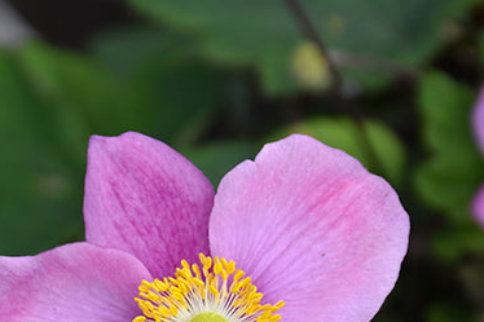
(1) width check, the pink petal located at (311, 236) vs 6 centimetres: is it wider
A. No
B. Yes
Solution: A. No
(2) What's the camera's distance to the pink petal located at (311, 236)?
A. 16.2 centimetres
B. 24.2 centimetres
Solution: B. 24.2 centimetres
